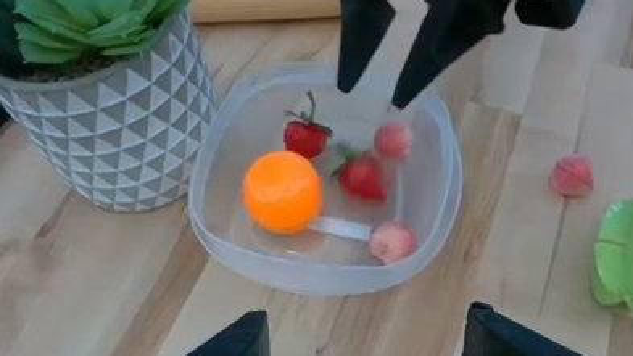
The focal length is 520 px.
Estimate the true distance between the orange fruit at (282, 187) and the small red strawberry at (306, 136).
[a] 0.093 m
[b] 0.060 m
[b]

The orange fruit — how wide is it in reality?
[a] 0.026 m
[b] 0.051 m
[b]

